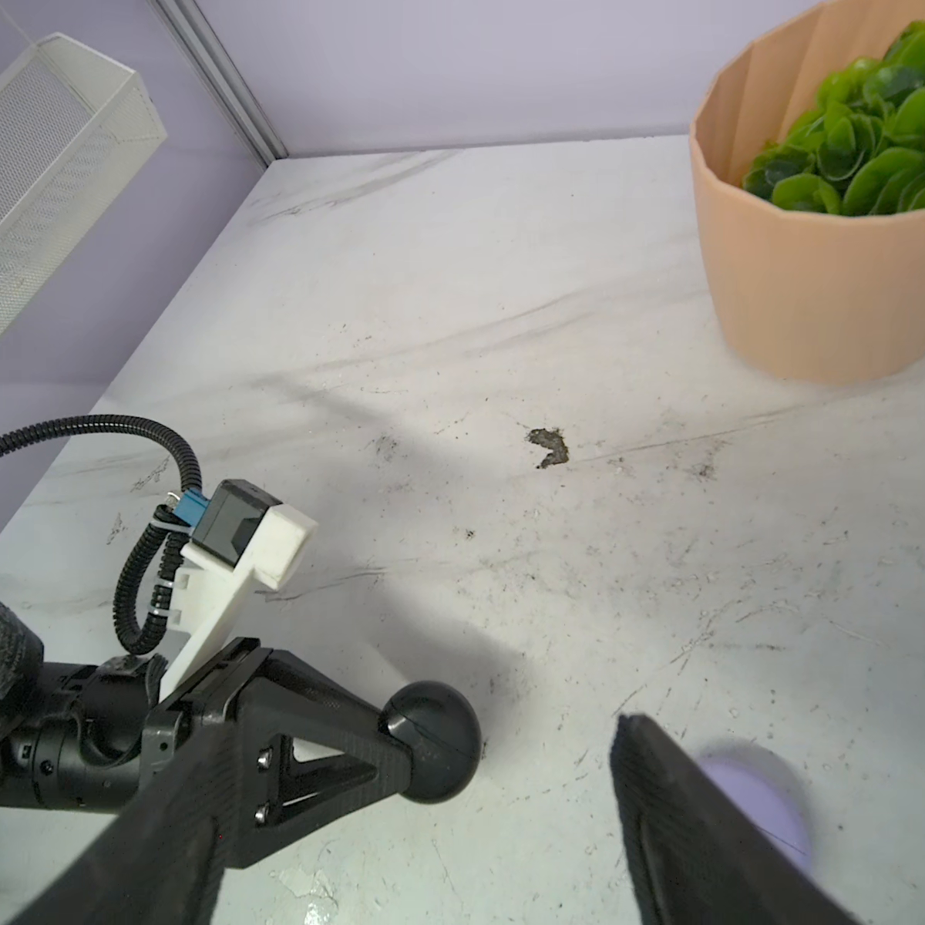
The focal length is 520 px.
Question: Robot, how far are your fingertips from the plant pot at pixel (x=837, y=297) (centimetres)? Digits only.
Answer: 24.0

